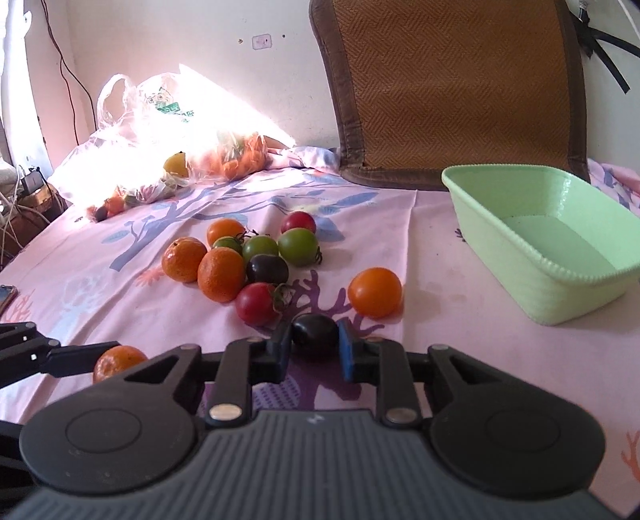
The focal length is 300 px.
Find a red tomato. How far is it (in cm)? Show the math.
Position in the image: (299, 219)
Opposite edges: (282, 222), (315, 222)
Span in the image = 315 - 282 = 33 px
Actual span ≈ 2.8 cm
Depth = focal length * actual span / span in the image = 300 * 2.8 / 33 = 25.5 cm
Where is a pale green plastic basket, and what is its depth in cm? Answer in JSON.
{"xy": [559, 243], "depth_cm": 20.5}
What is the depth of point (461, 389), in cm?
6.2
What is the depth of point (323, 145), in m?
0.459
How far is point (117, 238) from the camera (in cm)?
32.0
